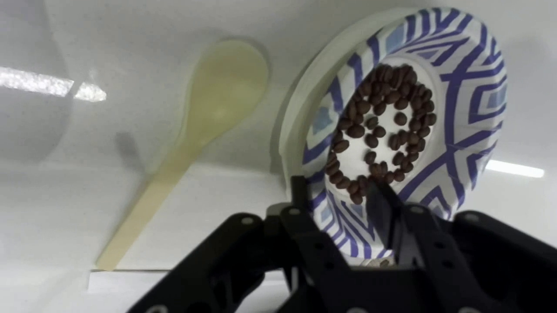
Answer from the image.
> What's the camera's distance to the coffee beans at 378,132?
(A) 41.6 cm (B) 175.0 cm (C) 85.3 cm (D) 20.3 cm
D
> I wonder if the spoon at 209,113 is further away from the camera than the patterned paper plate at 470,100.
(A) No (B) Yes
A
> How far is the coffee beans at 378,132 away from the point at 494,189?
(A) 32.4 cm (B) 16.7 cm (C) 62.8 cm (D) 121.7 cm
B
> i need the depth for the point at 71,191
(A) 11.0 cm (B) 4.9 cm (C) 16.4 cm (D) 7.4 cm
C
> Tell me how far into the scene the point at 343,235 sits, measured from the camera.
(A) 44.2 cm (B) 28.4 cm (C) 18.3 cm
C
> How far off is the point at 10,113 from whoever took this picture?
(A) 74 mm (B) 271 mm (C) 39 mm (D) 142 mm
D
